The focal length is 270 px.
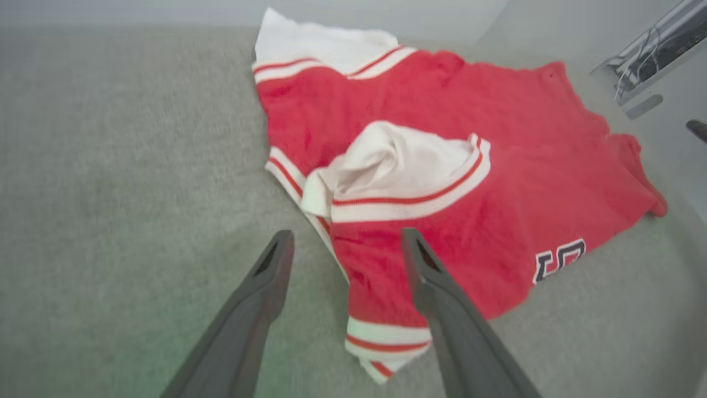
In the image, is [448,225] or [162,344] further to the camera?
[448,225]

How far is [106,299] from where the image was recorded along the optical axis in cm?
12.9

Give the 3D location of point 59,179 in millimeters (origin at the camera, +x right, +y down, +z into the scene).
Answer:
(-172, -5, 149)

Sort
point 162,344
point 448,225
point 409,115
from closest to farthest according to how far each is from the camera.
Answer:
point 162,344 → point 448,225 → point 409,115

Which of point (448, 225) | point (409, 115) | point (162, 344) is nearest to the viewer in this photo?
point (162, 344)

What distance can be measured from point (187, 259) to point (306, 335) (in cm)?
7.8

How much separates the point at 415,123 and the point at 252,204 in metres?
0.16

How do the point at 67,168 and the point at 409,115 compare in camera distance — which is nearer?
the point at 67,168

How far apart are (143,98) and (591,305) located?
389 mm

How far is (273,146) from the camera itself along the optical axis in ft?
0.63

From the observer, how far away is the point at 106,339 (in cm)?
12.2

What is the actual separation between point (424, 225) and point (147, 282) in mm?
158

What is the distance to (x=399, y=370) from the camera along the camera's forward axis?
14.9 centimetres

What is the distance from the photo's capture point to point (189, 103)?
19.7cm

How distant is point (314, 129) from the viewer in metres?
0.21

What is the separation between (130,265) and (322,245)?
104 mm

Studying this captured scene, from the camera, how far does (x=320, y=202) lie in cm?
17.6

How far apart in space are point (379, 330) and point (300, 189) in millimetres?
99

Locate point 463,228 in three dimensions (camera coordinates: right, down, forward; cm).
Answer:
(7.3, 2.6, 17.9)

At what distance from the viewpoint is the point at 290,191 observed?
0.18 metres

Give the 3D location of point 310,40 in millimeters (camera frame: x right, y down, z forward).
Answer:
(-43, -147, 265)

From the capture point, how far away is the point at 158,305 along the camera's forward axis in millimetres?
134

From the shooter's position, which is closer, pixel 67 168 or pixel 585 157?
pixel 67 168
